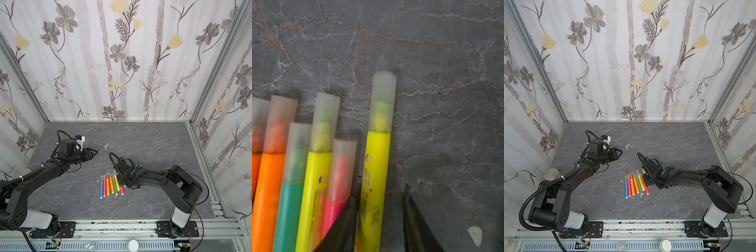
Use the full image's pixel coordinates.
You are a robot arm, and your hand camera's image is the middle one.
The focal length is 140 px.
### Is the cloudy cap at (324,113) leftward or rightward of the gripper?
Left

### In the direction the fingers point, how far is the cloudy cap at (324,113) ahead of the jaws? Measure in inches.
0.8 in

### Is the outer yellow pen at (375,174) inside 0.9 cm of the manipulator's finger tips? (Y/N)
N

